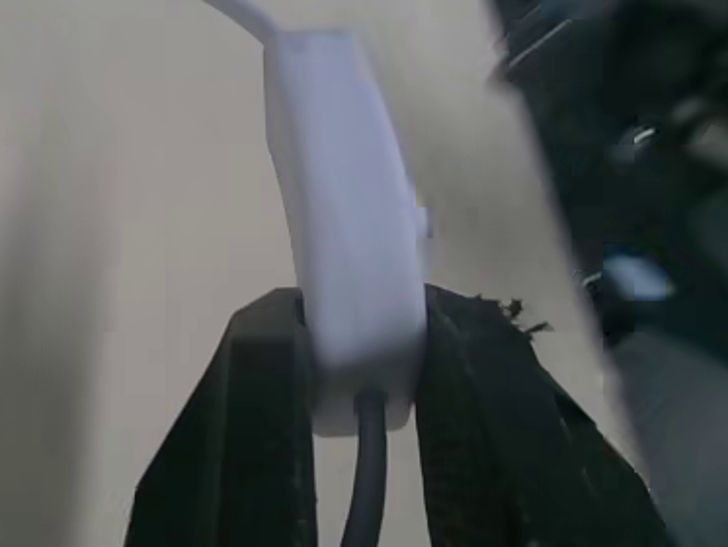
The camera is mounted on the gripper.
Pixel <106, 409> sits 7.1 inches from the camera.
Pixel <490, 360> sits 3.0 inches from the camera.
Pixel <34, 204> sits 7.9 inches from the camera.
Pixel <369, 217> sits 3.5 inches from the camera.
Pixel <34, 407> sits 6.6 inches from the camera.
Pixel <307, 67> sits 3.9 inches from the camera.
